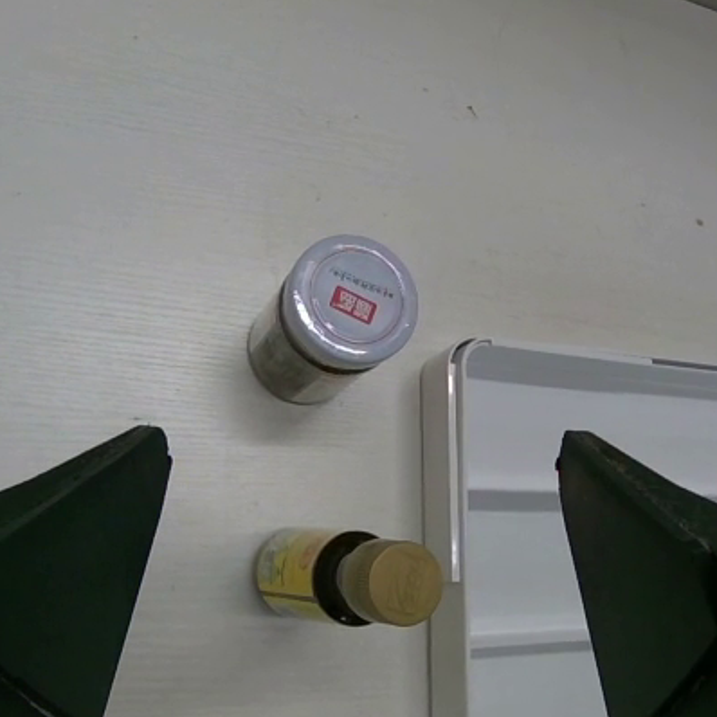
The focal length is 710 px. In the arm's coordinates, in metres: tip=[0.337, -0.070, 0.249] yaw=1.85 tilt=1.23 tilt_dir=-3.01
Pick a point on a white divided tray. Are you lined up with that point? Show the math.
White divided tray: at (516, 696)
Going straight down, the gripper lands at: (191, 529)
Gap right in the image ~ 0.185 m
Gap up in the image ~ -0.085 m
Image right, in the arm's axes = (cos(yaw), sin(yaw)) = (cos(1.85), sin(1.85)) = (-0.276, 0.961)
Image up, in the arm's axes = (-sin(yaw), cos(yaw)) = (-0.961, -0.276)
Move = gap right * image right + gap up * image up = 0.185 * (-0.276, 0.961) + (-0.085) * (-0.961, -0.276) = (0.031, 0.201) m
Target = tip + move = (0.337, -0.070) + (0.031, 0.201) = (0.368, 0.131) m
Length of the move = sqrt(0.031**2 + 0.201**2) = 0.203 m
Lined up (within 0.02 m)? 0.203 >= 0.02, so no
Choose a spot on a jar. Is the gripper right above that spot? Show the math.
Jar: at (344, 312)
Going straight down, the gripper lands at: (191, 529)
Gap right in the image ~ 0.044 m
Gap up in the image ~ 0.088 m
Image right, in the arm's axes = (cos(yaw), sin(yaw)) = (cos(1.85), sin(1.85)) = (-0.276, 0.961)
Image up, in the arm's axes = (-sin(yaw), cos(yaw)) = (-0.961, -0.276)
Move = gap right * image right + gap up * image up = 0.044 * (-0.276, 0.961) + 0.088 * (-0.961, -0.276) = (-0.097, 0.018) m
Target = tip + move = (0.337, -0.070) + (-0.097, 0.018) = (0.240, -0.052) m
Length of the move = sqrt((-0.097)**2 + 0.018**2) = 0.099 m
Lined up (within 0.02 m)? 0.099 >= 0.02, so no
